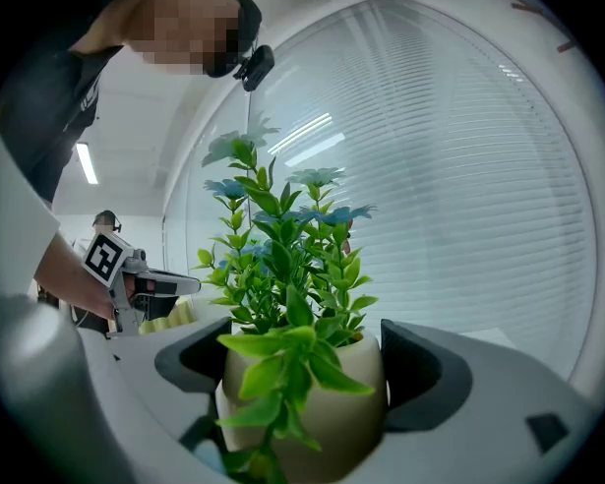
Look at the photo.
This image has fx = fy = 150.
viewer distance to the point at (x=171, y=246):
1.727 m
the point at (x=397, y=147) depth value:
0.274 m
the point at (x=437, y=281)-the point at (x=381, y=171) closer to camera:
the point at (x=437, y=281)
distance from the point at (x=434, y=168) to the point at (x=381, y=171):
0.119 m
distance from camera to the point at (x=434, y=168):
0.233 m
